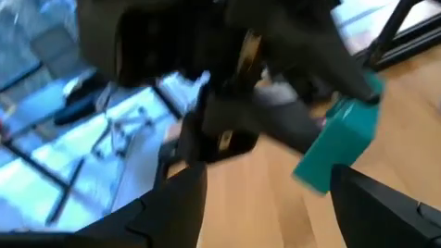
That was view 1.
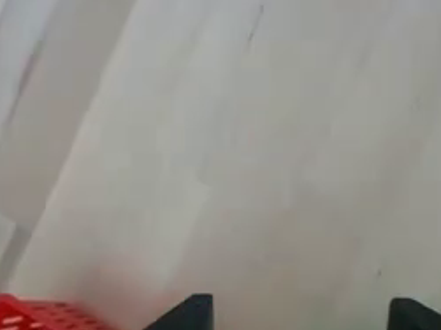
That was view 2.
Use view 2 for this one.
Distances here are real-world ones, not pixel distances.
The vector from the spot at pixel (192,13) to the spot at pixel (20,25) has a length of 11.5 cm.
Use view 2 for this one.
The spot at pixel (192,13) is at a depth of 34.6 cm.
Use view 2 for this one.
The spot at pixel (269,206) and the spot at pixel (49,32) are 17.7 cm apart.
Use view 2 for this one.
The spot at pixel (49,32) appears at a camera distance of 37.1 cm.
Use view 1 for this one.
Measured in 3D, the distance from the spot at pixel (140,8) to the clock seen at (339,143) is 11.1 cm.
